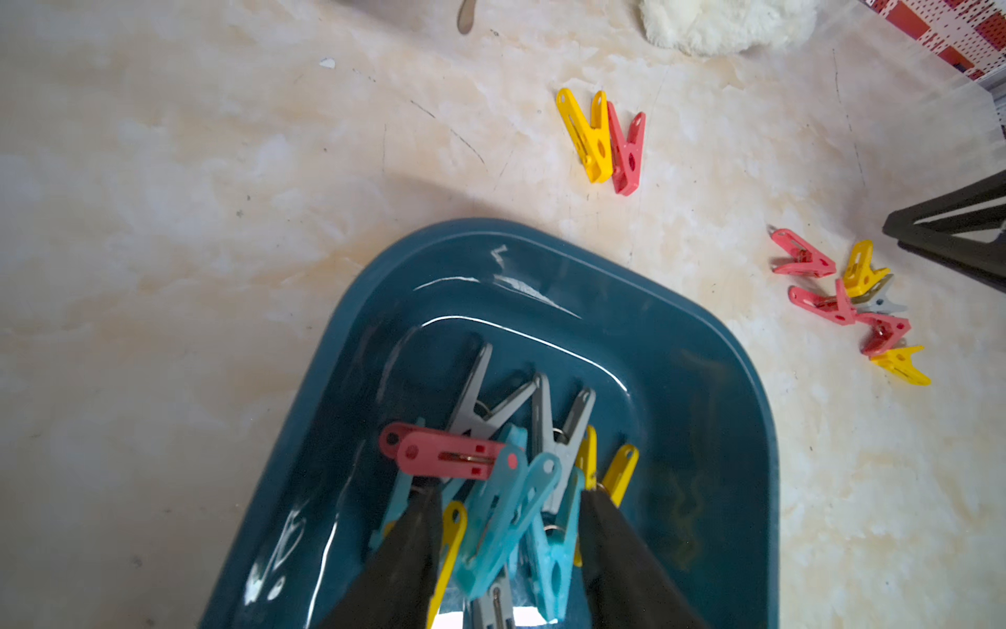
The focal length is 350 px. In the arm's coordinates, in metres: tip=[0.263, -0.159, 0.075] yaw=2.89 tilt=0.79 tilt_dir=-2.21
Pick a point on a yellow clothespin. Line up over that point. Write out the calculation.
Yellow clothespin: at (861, 278)
Going straight down, the gripper lands at: (474, 485)
Error right in the image ≈ 0.308 m
Error up in the image ≈ 0.113 m
Image right, in the arm's axes = (cos(yaw), sin(yaw)) = (cos(2.89), sin(2.89)) = (-0.969, 0.249)
Image up, in the arm's axes = (-sin(yaw), cos(yaw)) = (-0.249, -0.969)
Move = error right × image right + error up × image up = 0.308 × (-0.969, 0.249) + 0.113 × (-0.249, -0.969) = (-0.327, -0.033) m
Goal = tip + move = (0.263, -0.159) + (-0.327, -0.033) = (-0.064, -0.192) m
Length of the move = √((-0.327)² + (-0.033)²) = 0.329 m
Already lined up (within 0.02 m)? 0.329 ≥ 0.02, so no
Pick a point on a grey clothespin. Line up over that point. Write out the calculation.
Grey clothespin: at (550, 440)
Going straight down, the gripper lands at: (474, 485)
Error right in the image ≈ 0.039 m
Error up in the image ≈ 0.012 m
Image right, in the arm's axes = (cos(yaw), sin(yaw)) = (cos(2.89), sin(2.89)) = (-0.969, 0.249)
Image up, in the arm's axes = (-sin(yaw), cos(yaw)) = (-0.249, -0.969)
Move = error right × image right + error up × image up = 0.039 × (-0.969, 0.249) + 0.012 × (-0.249, -0.969) = (-0.041, -0.002) m
Goal = tip + move = (0.263, -0.159) + (-0.041, -0.002) = (0.222, -0.161) m
Length of the move = √((-0.041)² + (-0.002)²) = 0.041 m
Already lined up (within 0.02 m)? 0.041 ≥ 0.02, so no
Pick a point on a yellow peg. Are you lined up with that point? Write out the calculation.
Yellow peg: at (896, 359)
Going straight down, the gripper lands at: (474, 485)
Error right in the image ≈ 0.330 m
Error up in the image ≈ 0.056 m
Image right, in the arm's axes = (cos(yaw), sin(yaw)) = (cos(2.89), sin(2.89)) = (-0.969, 0.249)
Image up, in the arm's axes = (-sin(yaw), cos(yaw)) = (-0.249, -0.969)
Move = error right × image right + error up × image up = 0.330 × (-0.969, 0.249) + 0.056 × (-0.249, -0.969) = (-0.334, 0.028) m
Goal = tip + move = (0.263, -0.159) + (-0.334, 0.028) = (-0.071, -0.131) m
Length of the move = √((-0.334)² + 0.028²) = 0.335 m
Lined up (within 0.02 m)? 0.335 ≥ 0.02, so no
